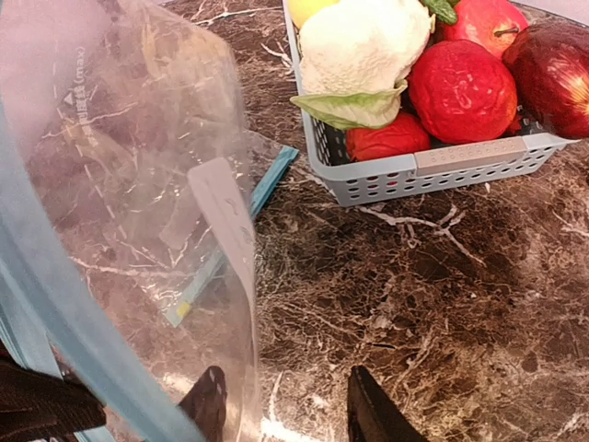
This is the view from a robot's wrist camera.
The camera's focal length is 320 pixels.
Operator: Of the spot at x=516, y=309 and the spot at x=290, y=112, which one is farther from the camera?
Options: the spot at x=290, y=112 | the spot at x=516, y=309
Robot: the spot at x=290, y=112
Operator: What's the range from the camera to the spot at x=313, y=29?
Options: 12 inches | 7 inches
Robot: 7 inches
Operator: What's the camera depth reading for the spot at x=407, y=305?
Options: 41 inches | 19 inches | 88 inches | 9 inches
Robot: 9 inches
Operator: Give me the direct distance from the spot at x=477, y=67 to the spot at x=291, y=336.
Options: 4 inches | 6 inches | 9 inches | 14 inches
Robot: 9 inches
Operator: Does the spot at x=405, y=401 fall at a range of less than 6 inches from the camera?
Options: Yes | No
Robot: No
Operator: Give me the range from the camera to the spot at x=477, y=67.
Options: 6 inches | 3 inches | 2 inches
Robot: 6 inches
